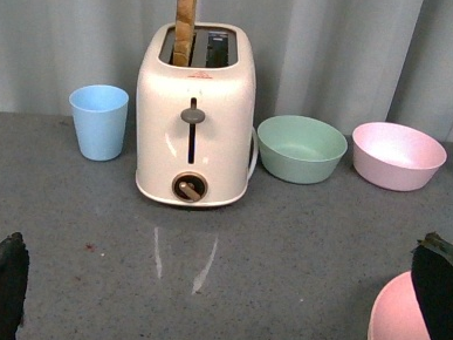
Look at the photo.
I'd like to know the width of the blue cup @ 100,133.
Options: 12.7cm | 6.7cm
6.7cm

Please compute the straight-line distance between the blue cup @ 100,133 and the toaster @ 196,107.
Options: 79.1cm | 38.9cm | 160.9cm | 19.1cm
19.1cm

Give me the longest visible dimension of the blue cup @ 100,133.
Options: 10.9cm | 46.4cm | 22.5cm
10.9cm

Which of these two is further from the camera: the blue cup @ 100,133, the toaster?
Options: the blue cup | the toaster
the blue cup

